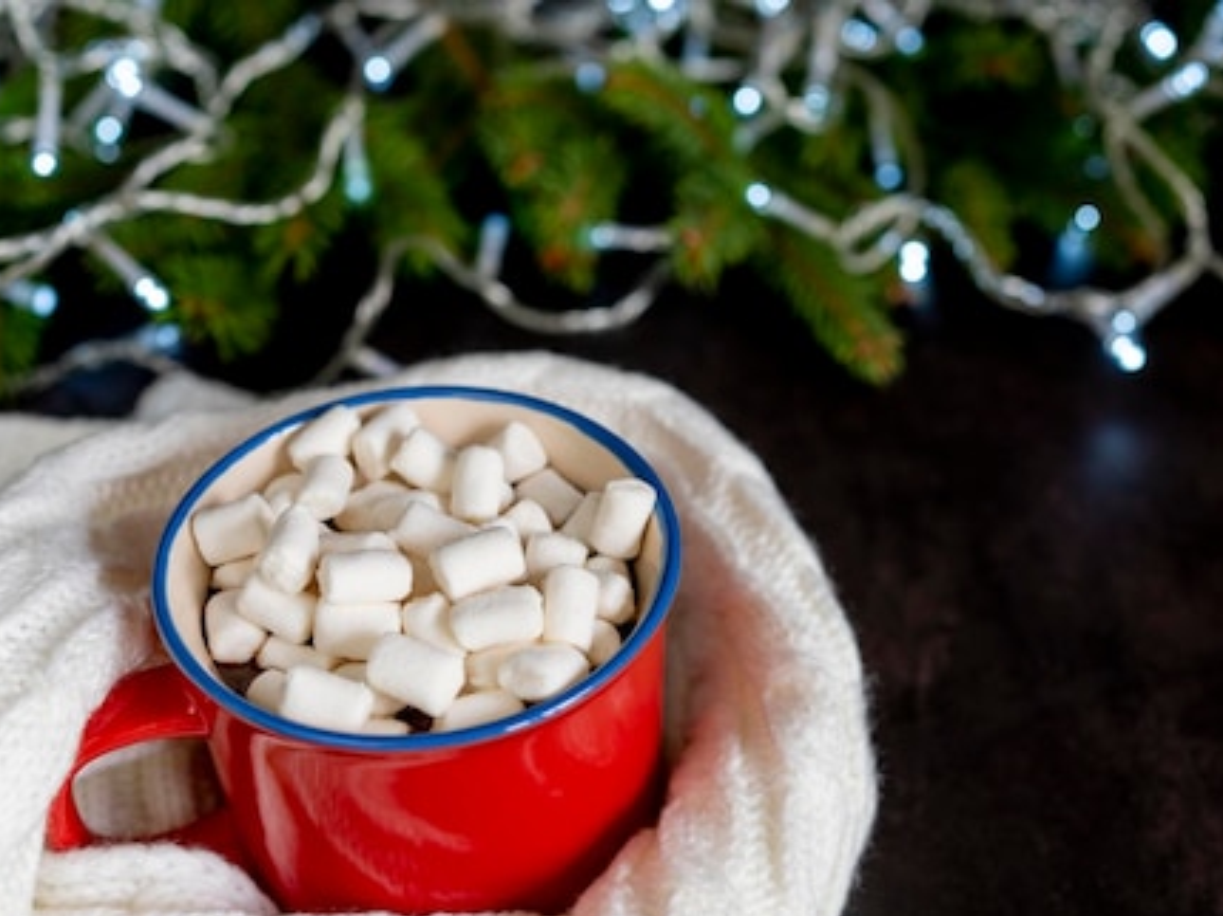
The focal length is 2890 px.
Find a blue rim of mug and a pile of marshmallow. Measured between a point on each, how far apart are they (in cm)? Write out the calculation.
Blue rim of mug: pixel (425, 738), depth ≈ 49.2 cm
Pile of marshmallow: pixel (416, 573), depth ≈ 52.8 cm
Difference in the image plane ≈ 2.9 cm
Depth difference = 52.8 - 49.2 = 3.6 cm
Straight-line distance = √(difference in the image plane² + depth difference²) = √(2.9² + 3.6²) = 4.6 cm
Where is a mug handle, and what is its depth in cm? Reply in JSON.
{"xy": [132, 726], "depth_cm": 52.3}
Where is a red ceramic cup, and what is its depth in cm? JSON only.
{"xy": [408, 786], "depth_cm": 50.5}
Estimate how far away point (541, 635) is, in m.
0.513
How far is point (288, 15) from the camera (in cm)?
76.8
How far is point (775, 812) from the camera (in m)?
0.526
